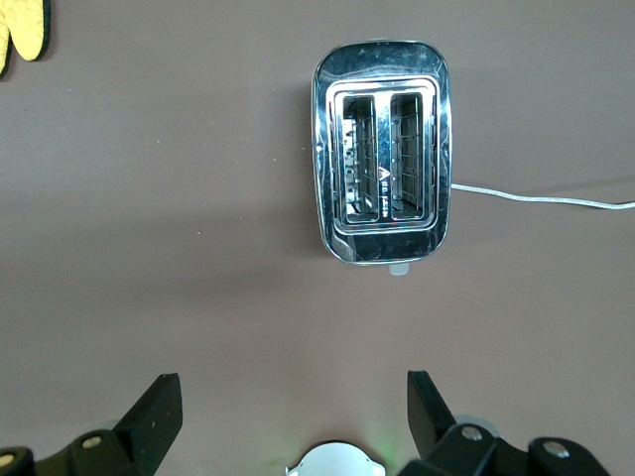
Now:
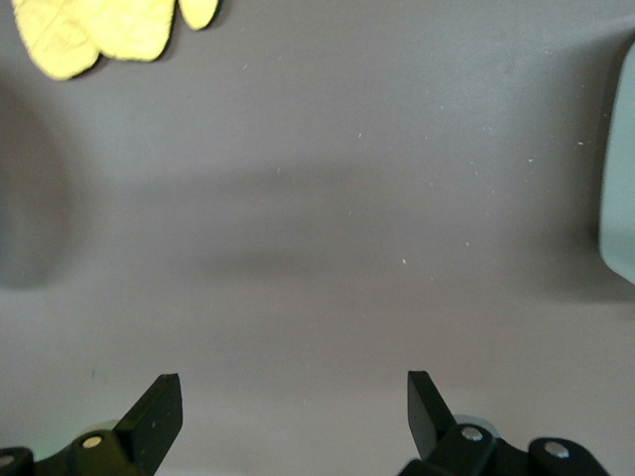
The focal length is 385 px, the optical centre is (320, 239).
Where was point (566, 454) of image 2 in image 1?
on the gripper
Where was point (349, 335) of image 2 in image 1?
[165, 291]
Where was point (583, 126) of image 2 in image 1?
[303, 137]
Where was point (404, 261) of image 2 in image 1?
[198, 231]
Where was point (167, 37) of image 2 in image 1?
[3, 65]
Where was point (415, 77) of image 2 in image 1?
[192, 102]
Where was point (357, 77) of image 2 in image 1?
[153, 101]
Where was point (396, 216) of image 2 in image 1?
[189, 199]
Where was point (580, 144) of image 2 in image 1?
[303, 148]
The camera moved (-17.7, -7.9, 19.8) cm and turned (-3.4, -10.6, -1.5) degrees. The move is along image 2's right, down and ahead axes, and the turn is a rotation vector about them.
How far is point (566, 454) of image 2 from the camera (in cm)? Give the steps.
In image 1: it moves with the camera, so can't triangulate
Depth ≈ 9.2 cm
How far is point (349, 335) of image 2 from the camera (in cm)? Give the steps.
In image 1: (165, 291)
Lens distortion: small
With the camera's turn undone = (165, 291) rotated by (3.4, 10.6, 1.5) degrees = (243, 263)
Parallax in x = 243 - 349 = -106 px
Pixels from centre = 243 - 320 = -77 px
Depth = (focal length × move right - pixels from centre × move ahead) / parallax = (385 × (-17.7) - (-77) × 19.8) / (-106) = (-6814.5 - (-1524.6)) / (-106) = -5289.9 / (-106) = 49.9 cm
